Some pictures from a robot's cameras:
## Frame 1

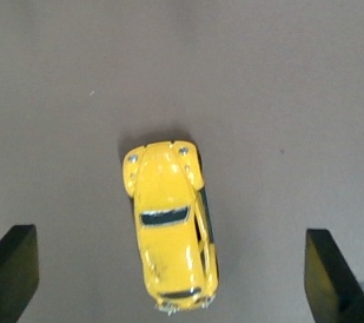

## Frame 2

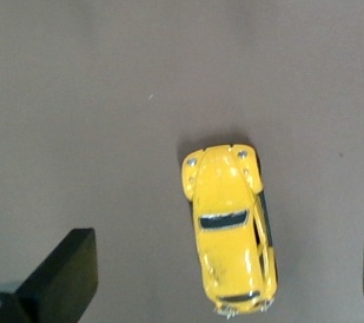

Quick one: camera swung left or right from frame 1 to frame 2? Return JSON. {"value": "left"}
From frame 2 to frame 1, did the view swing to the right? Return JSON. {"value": "yes"}
